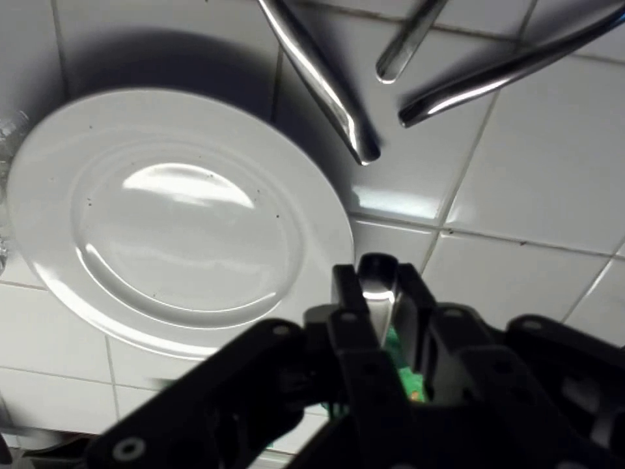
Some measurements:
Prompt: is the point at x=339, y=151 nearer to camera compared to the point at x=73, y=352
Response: Yes

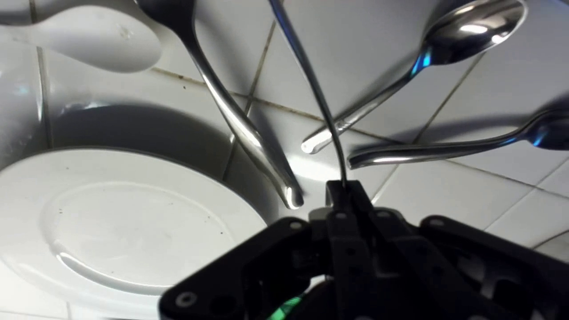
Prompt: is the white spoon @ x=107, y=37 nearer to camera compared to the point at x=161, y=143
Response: Yes

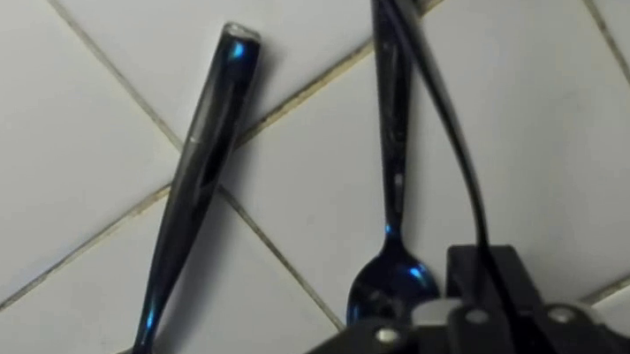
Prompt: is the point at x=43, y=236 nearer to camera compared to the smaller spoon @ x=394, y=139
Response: No

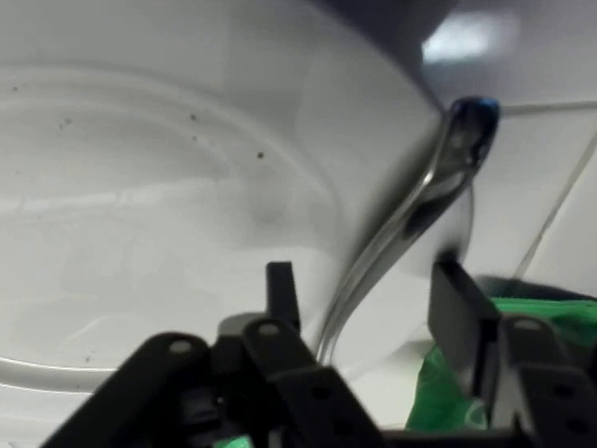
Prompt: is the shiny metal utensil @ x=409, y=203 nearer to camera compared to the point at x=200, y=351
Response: No

